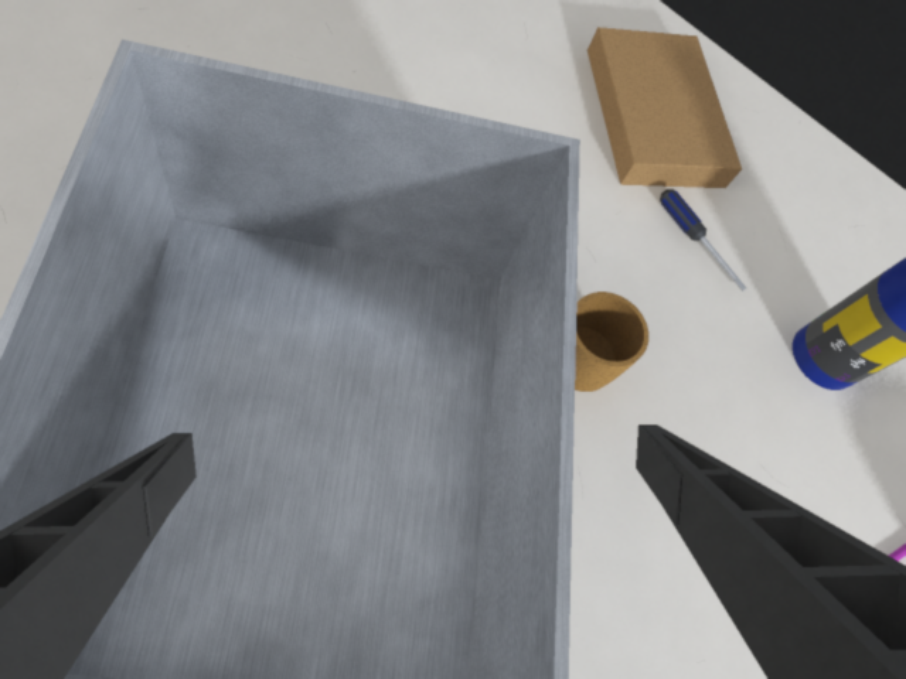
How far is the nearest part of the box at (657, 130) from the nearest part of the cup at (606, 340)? Roughly 12.8 cm.
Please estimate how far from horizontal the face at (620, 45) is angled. Roughly 0°.
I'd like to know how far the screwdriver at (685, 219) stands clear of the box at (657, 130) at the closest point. Roughly 0.9 cm.
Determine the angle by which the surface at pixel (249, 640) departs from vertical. Roughly 90°.
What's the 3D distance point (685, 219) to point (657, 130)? Roughly 7.2 cm.
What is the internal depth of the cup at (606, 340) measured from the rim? Roughly 4.0 cm.
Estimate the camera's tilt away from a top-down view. Roughly 28°.
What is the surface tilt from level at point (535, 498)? Roughly 90°.
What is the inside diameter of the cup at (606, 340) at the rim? Roughly 4.3 cm.
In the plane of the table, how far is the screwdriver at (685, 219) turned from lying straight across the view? Roughly 57°.
